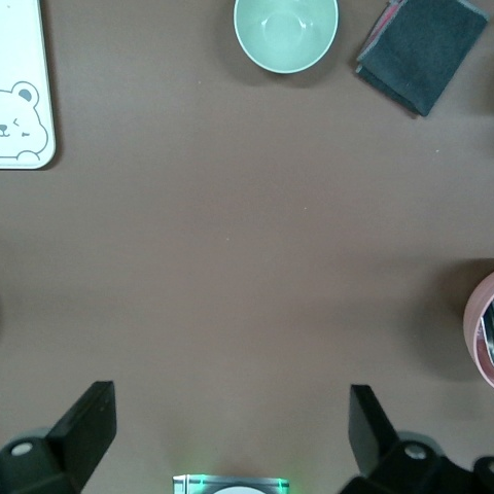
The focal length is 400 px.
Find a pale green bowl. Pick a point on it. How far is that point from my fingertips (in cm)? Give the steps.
Where the fingertips would meet: pixel (235, 393), depth ~ 16.4 cm
Pale green bowl: pixel (285, 36), depth ~ 49.7 cm
Ahead = object depth - fingertip depth = 49.7 - 16.4 = 33.3 cm
Right of the fingertips ~ 4.0 cm
Down from the fingertips ~ -32.6 cm
Straight-line distance = sqrt(ahead**2 + right**2 + down**2) = sqrt(33.3**2 + 4.0**2 + (-32.6)**2) = 46.8 cm
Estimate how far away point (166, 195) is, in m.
0.553
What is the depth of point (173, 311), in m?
0.593
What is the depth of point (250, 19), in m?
0.483
